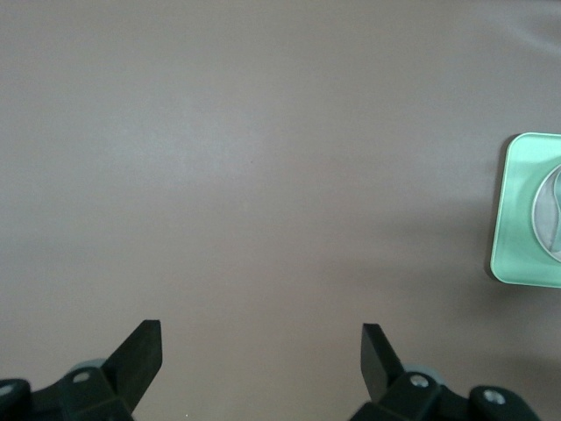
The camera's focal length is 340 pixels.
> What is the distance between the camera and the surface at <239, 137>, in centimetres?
61.2
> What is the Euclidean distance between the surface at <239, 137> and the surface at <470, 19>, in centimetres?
44.6
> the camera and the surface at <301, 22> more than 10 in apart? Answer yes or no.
Yes.
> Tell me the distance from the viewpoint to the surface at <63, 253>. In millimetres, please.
645
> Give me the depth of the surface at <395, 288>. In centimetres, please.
62.2
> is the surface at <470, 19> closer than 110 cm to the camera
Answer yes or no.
Yes.
